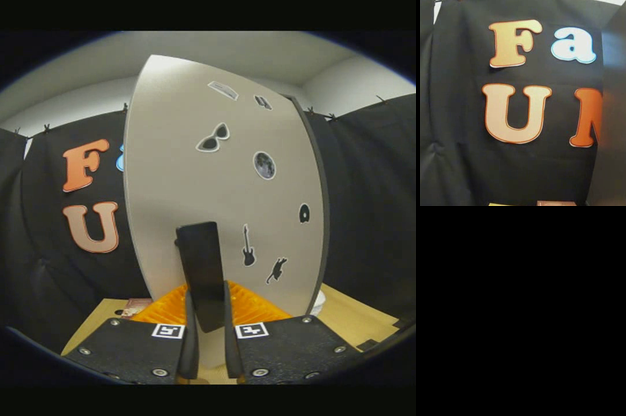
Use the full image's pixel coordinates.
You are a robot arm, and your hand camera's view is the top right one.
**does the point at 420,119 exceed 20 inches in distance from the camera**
Yep

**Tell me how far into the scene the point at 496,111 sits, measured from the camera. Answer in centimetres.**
Estimated at 96.4 centimetres.

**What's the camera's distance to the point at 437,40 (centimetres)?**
Roughly 98.0 centimetres.

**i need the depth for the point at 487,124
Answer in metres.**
About 0.961 metres from the camera.

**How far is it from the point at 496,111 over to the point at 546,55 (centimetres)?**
Best guess: 41.6 centimetres.

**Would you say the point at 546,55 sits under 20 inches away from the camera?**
Nope

